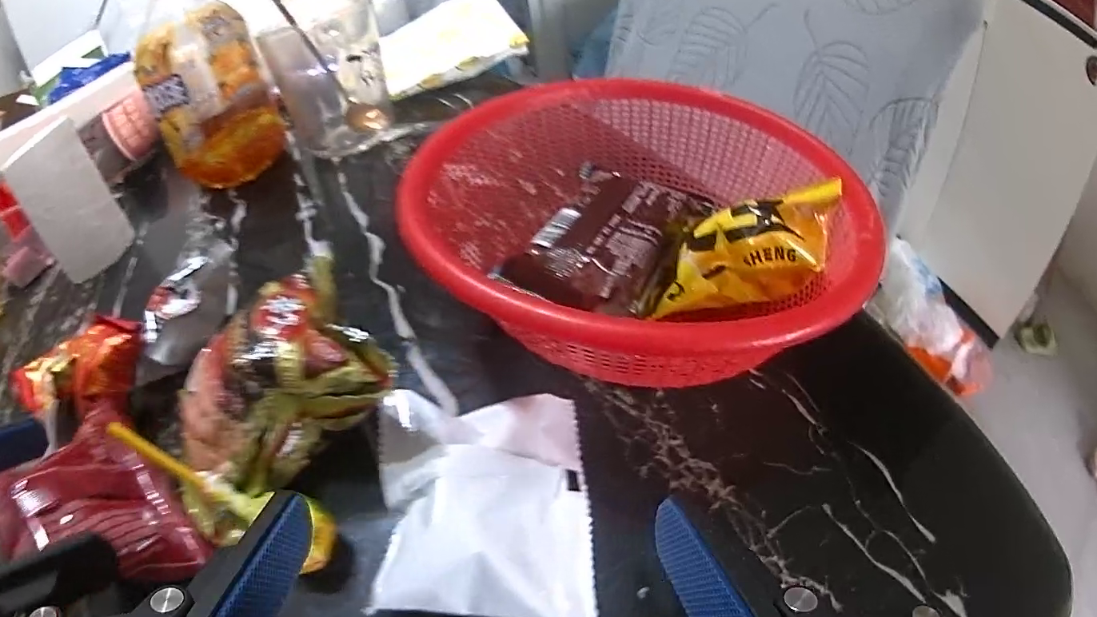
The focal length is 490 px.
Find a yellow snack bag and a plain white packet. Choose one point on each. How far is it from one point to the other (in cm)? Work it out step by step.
Yellow snack bag: pixel (754, 252), depth ≈ 14.2 cm
Plain white packet: pixel (492, 534), depth ≈ 12.3 cm
Offset in the image plane ≈ 11.9 cm
Depth offset = 14.2 - 12.3 = 1.9 cm
Straight-line distance = sqrt(offset in the image plane^2 + depth offset^2) = sqrt(11.9^2 + 1.9^2) = 12.1 cm
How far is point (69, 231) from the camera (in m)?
0.271
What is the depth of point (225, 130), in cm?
29.5
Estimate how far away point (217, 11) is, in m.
0.246
